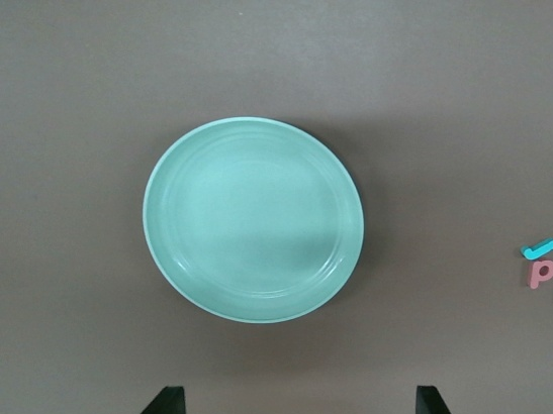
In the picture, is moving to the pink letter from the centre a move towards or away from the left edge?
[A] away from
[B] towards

[A] away from

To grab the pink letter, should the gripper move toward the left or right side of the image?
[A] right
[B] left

[A] right

